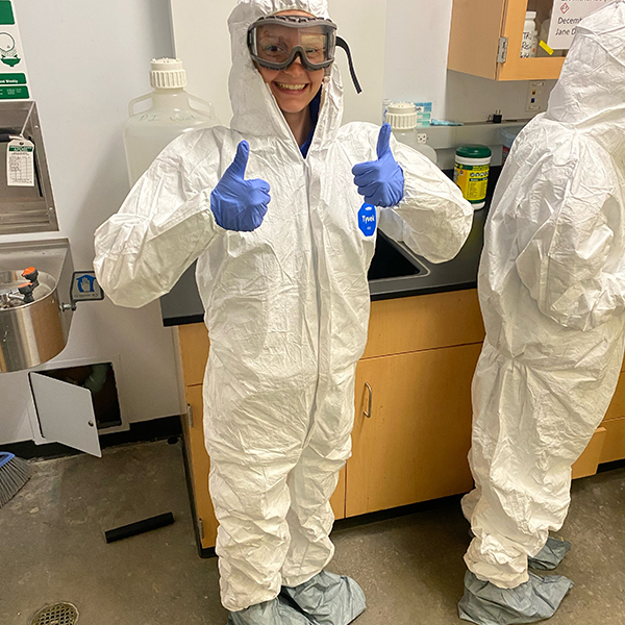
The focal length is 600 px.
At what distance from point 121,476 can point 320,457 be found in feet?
3.27

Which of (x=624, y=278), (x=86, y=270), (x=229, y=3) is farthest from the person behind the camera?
(x=86, y=270)

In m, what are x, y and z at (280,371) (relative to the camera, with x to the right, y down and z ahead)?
(-0.06, 0.12, 1.20)

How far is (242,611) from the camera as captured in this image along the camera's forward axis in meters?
1.46

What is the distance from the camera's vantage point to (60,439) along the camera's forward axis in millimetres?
1813

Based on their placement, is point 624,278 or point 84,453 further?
point 84,453

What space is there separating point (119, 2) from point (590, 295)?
138 cm

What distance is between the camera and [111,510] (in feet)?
6.32

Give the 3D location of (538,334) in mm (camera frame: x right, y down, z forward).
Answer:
(499, 50, 1334)

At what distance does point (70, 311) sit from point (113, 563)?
0.74 metres

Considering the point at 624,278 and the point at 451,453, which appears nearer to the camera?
the point at 624,278

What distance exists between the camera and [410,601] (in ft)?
5.40

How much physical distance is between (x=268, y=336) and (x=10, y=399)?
49.7 inches

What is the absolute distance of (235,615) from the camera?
148 centimetres

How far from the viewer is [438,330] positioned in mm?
1610

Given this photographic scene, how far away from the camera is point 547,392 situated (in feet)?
4.57

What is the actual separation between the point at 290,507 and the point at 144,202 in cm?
81

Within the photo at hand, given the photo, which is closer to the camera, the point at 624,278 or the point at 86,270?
the point at 624,278

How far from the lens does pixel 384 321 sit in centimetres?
154

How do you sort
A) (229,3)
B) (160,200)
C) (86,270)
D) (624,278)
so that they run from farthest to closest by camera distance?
(86,270) > (229,3) > (624,278) > (160,200)

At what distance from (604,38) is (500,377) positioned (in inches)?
29.5

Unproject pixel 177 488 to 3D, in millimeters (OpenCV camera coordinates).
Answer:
(-451, 586, 2014)

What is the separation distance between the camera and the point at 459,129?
2.00m
